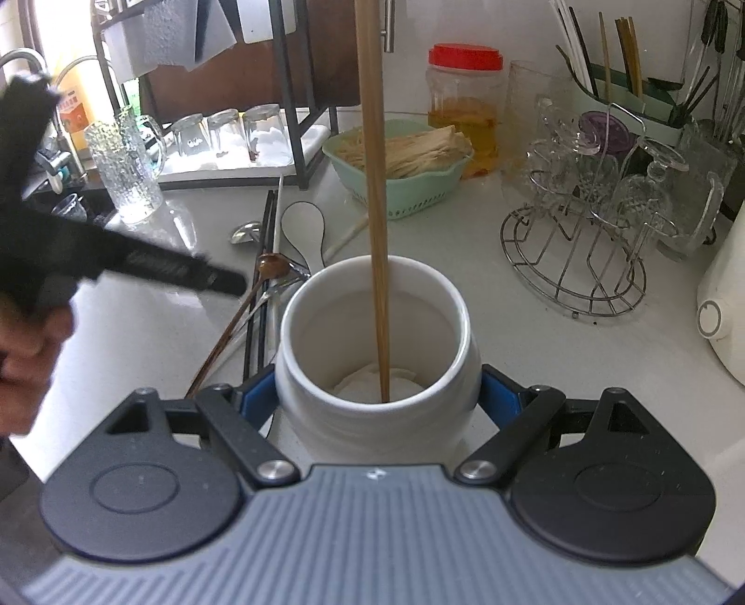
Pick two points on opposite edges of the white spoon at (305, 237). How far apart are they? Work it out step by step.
Actual size ≈ 3.9 cm
Edge pixels: (293, 246), (324, 224)
Size in the image = √((324 − 293)² + (246 − 224)²) = 38 px
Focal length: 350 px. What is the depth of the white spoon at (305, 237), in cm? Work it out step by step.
Depth = focal length × actual size ÷ size in the image = 350 × 3.9 ÷ 38 = 35.9 cm
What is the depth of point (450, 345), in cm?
12.9
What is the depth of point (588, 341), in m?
0.255
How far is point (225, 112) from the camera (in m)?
0.425
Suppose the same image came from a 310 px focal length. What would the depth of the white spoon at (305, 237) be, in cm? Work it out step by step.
Depth = focal length × actual size ÷ size in the image = 310 × 3.9 ÷ 38 = 31.8 cm
